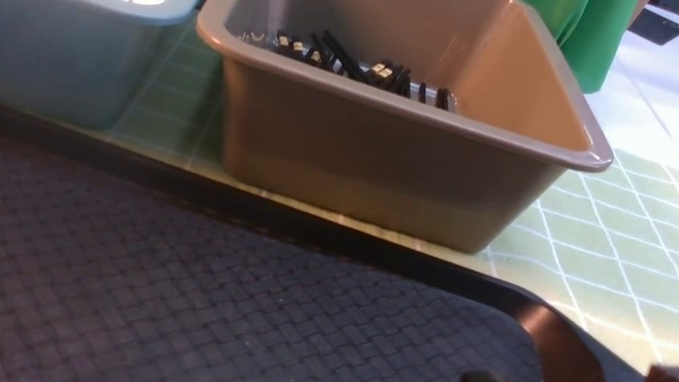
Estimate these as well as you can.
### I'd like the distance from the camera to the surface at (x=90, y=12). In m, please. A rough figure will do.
0.34

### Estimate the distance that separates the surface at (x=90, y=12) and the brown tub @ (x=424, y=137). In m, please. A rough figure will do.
0.17

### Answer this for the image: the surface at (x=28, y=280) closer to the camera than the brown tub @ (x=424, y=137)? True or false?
True.

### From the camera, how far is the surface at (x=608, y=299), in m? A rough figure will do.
0.42

